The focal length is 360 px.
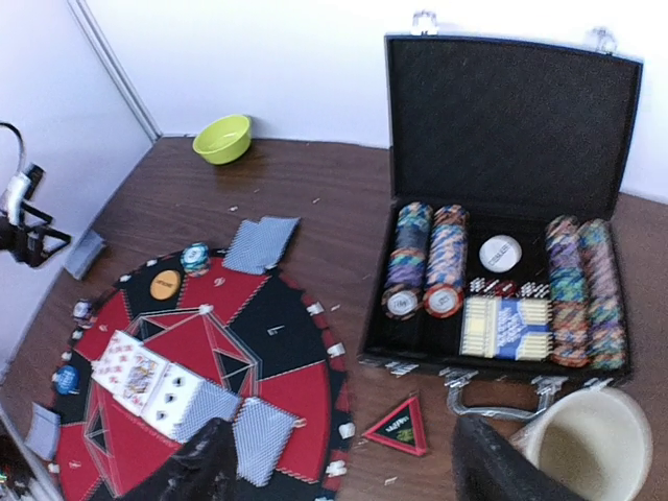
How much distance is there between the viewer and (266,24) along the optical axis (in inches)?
17.87

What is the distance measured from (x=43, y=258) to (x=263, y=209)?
1.209 feet

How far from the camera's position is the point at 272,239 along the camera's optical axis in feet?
1.602

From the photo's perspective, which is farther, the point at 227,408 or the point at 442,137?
the point at 442,137

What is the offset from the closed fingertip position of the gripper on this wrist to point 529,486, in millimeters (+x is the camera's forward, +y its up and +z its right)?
(-39, 6, 37)

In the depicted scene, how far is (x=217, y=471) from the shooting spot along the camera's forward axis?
74 millimetres

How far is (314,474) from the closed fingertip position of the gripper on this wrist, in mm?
276

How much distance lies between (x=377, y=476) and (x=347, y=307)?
19.5 centimetres

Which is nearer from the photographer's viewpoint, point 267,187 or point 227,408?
point 227,408

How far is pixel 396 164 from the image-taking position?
0.426 m

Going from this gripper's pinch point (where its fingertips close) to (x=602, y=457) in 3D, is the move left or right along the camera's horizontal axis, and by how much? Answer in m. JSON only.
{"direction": "right", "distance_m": 0.200}

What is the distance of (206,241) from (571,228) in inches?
20.03

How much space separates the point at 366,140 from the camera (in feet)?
1.885

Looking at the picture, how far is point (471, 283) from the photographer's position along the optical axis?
1.230 feet

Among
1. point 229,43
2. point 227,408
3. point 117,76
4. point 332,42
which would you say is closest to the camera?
point 227,408

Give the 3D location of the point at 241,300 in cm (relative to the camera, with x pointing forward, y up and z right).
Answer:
(44.6, -6.8, -12.6)

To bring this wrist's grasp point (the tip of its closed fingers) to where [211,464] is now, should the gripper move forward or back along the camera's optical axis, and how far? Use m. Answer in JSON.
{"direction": "back", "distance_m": 0.021}

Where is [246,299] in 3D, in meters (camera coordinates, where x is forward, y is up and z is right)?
(0.444, -0.066, -0.119)

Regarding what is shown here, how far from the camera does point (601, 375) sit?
267mm

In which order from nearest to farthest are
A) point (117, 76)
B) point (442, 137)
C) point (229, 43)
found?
point (442, 137), point (229, 43), point (117, 76)

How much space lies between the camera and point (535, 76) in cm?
31.1

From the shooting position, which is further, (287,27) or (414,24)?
(287,27)

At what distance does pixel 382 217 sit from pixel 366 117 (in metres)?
0.176

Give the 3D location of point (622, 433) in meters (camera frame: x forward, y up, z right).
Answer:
(0.169, -0.130, 0.198)

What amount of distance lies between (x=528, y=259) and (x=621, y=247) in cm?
14.9

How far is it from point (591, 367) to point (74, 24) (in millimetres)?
1040

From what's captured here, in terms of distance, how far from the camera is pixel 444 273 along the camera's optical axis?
1.189ft
